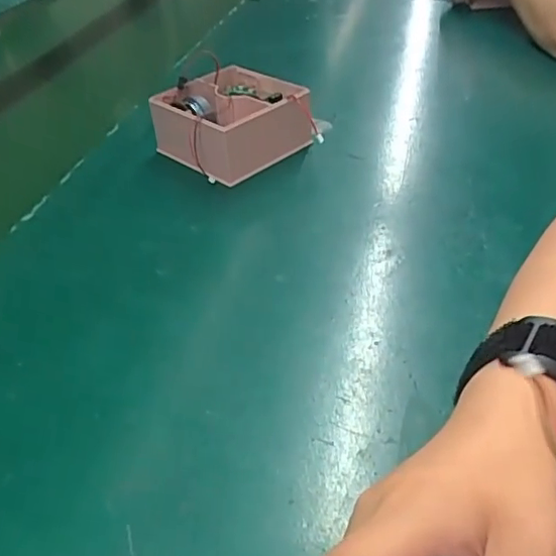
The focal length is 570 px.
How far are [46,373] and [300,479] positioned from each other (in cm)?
15.8

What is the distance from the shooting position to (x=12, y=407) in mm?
304

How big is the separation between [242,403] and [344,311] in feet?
0.296

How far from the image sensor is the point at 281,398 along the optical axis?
30.4cm

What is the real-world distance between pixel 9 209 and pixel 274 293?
0.484 m

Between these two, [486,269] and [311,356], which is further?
[486,269]

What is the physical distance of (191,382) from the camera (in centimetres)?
31.2

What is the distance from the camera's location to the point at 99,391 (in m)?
0.313

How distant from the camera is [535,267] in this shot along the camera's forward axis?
29.8cm

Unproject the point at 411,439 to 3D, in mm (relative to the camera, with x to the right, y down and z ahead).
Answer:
(65, 78, 278)

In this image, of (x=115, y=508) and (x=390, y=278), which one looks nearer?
(x=115, y=508)

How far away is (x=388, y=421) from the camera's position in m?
0.287

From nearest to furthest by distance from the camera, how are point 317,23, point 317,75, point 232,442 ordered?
point 232,442 → point 317,23 → point 317,75

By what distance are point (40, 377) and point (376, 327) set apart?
194mm

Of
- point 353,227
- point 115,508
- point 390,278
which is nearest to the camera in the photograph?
point 115,508

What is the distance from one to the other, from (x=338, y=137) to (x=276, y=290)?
215 millimetres

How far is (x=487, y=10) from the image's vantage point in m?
0.773

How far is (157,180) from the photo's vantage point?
1.595 feet

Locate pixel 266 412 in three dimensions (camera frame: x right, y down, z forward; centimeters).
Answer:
(-0.6, 7.0, 29.7)

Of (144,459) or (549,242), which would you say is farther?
(549,242)

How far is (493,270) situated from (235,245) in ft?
0.570

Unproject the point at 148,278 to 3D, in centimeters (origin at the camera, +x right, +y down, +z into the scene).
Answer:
(-8.7, 0.0, 38.4)

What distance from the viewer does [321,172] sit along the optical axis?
19.08 inches
